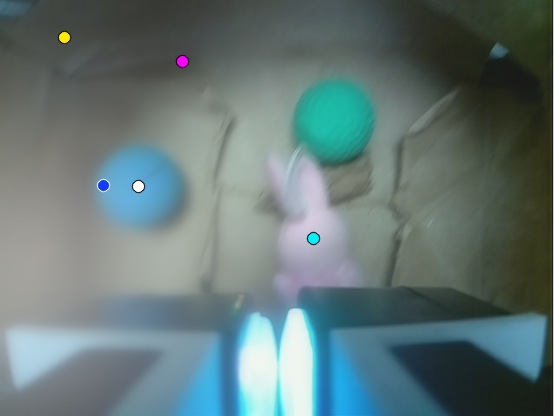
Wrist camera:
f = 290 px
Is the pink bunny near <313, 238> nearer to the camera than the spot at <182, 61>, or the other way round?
The pink bunny near <313, 238>.
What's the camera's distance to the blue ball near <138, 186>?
About 13.3 centimetres.
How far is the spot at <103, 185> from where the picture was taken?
About 13.4 centimetres.
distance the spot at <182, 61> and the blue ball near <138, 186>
About 7.7 centimetres.
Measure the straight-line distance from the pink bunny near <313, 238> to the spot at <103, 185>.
About 10.3 centimetres.
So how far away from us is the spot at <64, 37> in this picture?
About 12.4 centimetres.
